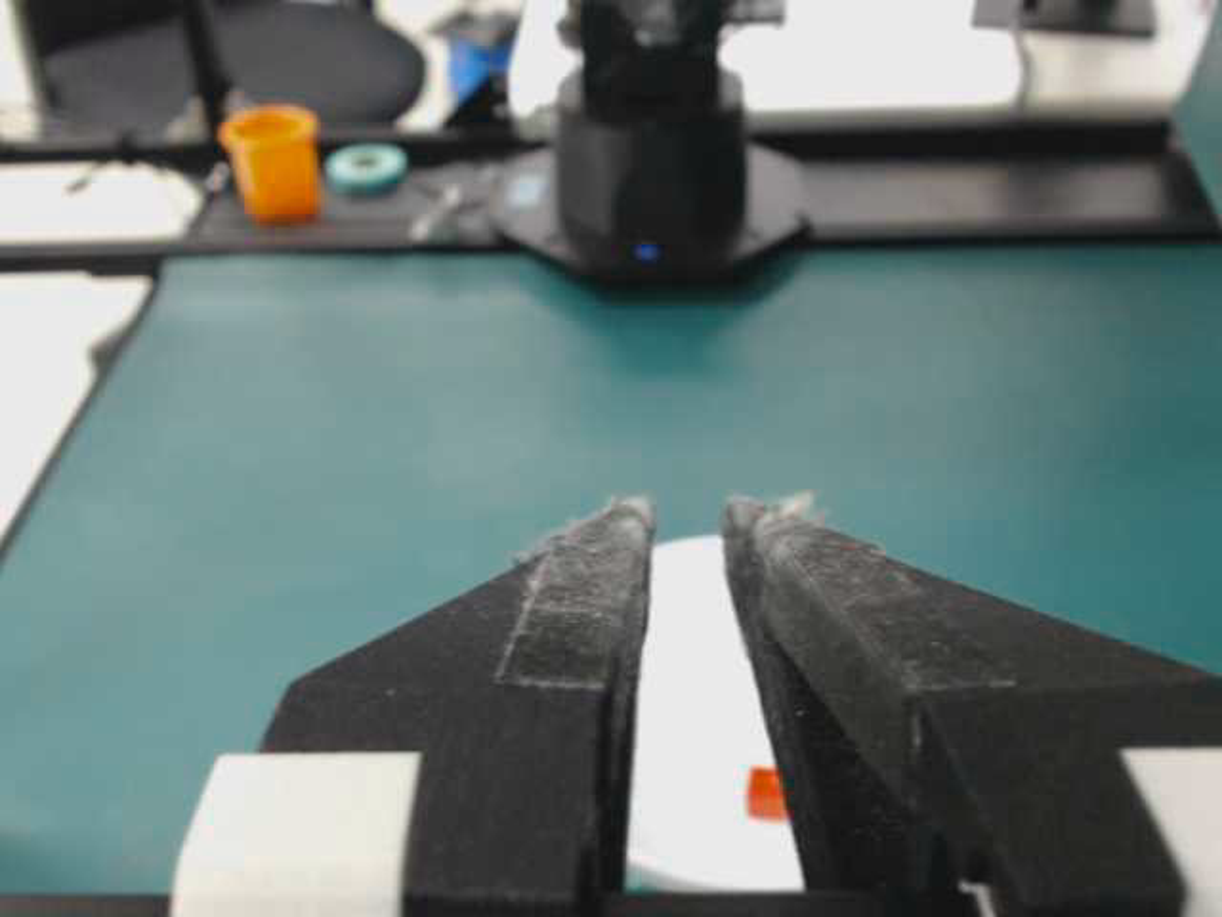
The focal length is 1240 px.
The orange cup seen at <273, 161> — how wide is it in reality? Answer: 5.6cm
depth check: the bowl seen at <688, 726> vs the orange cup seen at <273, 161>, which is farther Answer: the orange cup
